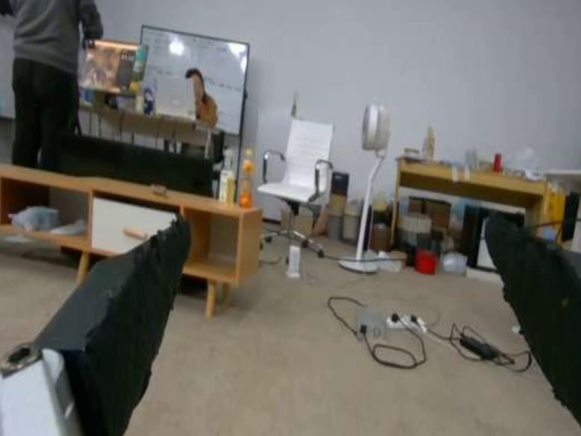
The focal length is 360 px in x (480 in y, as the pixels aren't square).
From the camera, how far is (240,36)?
4.770 m

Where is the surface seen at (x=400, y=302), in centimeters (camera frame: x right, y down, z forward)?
(71.1, 40.5, 228.2)

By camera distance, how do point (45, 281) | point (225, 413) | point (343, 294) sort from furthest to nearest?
point (343, 294)
point (45, 281)
point (225, 413)

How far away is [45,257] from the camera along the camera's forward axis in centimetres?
209.8

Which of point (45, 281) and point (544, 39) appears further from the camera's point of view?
point (544, 39)

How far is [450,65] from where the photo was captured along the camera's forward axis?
4.283 metres

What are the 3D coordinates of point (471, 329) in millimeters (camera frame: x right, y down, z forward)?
(1040, 476, 1998)

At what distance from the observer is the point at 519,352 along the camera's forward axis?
1771 mm

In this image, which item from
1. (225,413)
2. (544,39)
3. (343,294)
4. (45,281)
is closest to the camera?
(225,413)

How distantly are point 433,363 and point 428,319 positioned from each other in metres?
0.547

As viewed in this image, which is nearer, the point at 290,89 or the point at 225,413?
the point at 225,413

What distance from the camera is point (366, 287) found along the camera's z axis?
2498mm

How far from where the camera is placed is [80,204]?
1.943 meters

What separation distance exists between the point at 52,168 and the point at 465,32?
4286 mm

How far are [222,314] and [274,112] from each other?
3318 millimetres

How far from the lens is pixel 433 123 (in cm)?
435.4

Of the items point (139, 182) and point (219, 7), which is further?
point (219, 7)

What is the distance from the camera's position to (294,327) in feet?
5.592

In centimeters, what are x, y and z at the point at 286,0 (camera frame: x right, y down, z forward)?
(-3.7, -204.9, 462.0)

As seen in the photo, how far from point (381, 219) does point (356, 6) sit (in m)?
2.118

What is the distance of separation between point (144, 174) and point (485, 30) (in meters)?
4.067

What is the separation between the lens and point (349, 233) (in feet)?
13.109

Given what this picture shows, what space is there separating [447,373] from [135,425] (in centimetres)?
118.3
